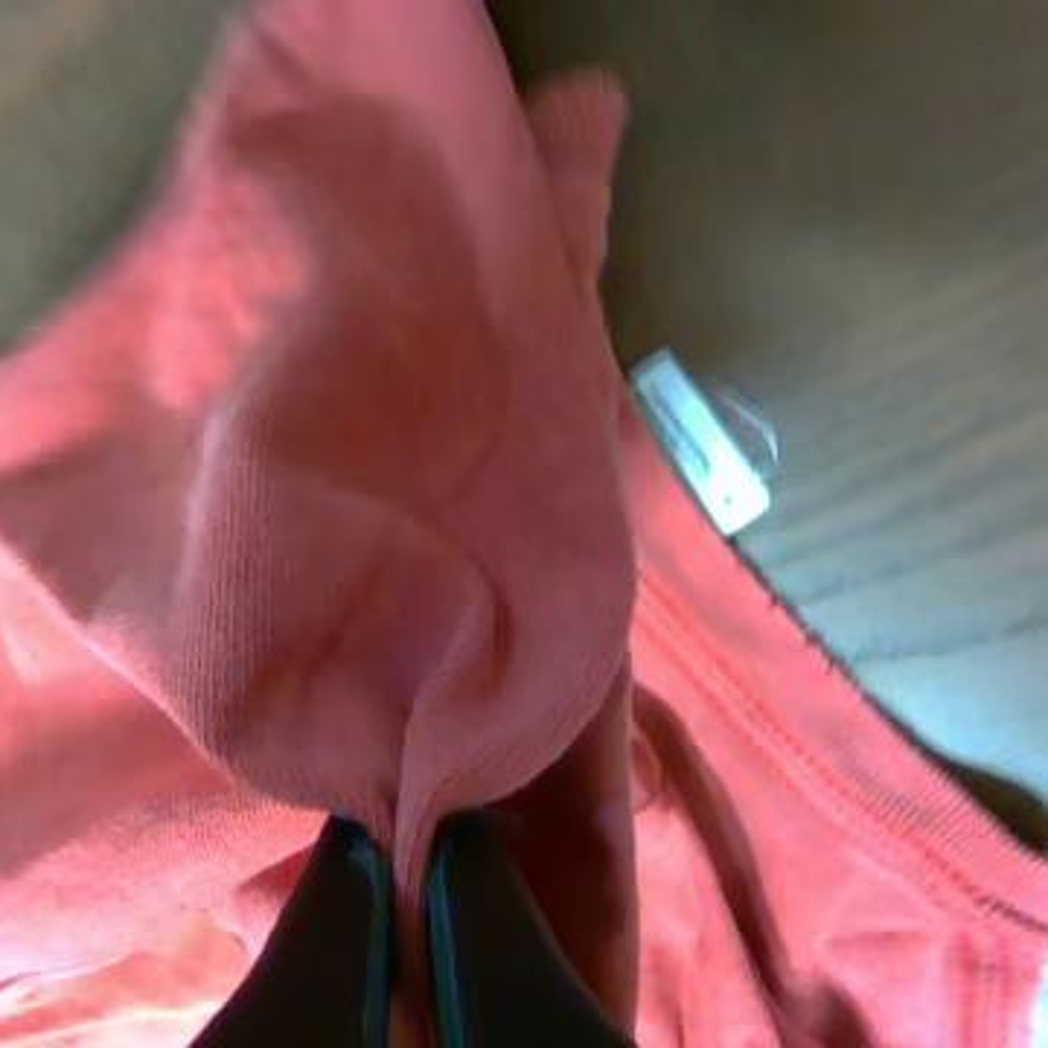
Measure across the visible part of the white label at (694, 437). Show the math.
Real size ≈ 3.5 cm
Edges: (643, 361), (750, 520)
Apparent size = √((750 - 643)² + (520 - 361)²) = 192 px
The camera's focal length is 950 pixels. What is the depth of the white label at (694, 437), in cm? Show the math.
Distance = focal length × real size / apparent size = 950 × 3.5 / 192 = 17.3 cm
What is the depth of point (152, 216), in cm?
18.7
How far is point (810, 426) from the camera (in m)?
0.165
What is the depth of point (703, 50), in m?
0.152
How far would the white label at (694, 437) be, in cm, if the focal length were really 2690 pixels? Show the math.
Distance = focal length × real size / apparent size = 2690 × 3.5 / 192 = 49.0 cm
